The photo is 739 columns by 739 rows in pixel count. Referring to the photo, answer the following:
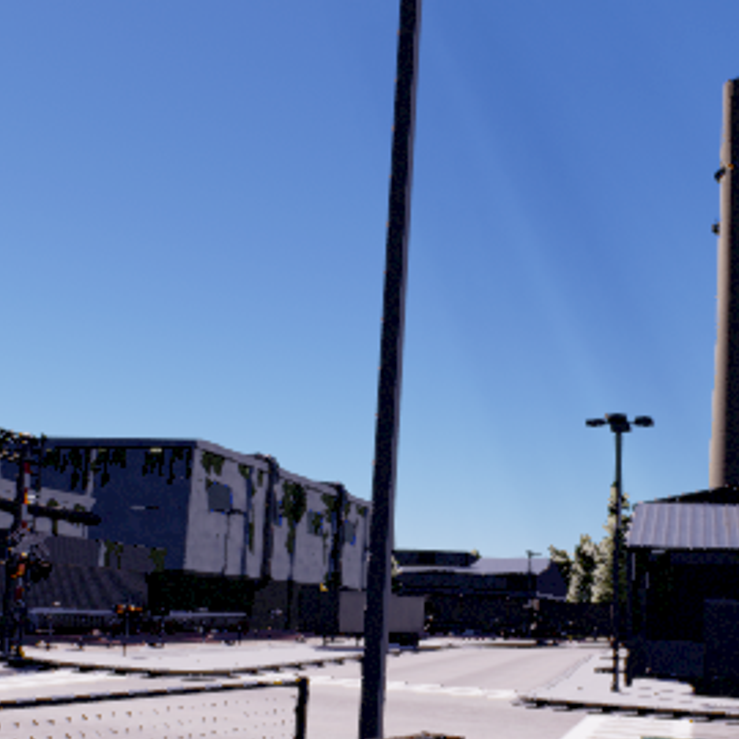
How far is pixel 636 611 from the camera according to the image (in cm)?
3790

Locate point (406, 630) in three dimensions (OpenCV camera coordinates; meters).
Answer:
(2.72, 18.97, 60.39)

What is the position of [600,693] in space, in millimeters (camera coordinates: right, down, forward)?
(7975, 11265, 28384)

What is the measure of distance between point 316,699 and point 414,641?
37943 millimetres

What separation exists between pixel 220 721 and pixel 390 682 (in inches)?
537

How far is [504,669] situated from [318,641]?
22.8 m

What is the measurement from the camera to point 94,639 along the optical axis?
1916 inches

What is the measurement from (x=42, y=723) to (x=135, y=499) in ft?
188

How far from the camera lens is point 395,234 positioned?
883 centimetres

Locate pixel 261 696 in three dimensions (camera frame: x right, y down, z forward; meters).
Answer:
(-3.23, 10.03, 25.64)

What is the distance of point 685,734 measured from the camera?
813 inches

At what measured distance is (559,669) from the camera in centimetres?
4539

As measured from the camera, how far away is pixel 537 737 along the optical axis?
1920 cm

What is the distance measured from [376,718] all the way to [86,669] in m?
27.4

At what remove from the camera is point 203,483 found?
7473 centimetres

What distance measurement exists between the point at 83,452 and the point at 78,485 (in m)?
2.89

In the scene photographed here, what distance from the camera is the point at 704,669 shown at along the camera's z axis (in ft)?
119

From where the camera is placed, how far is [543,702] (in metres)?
25.6
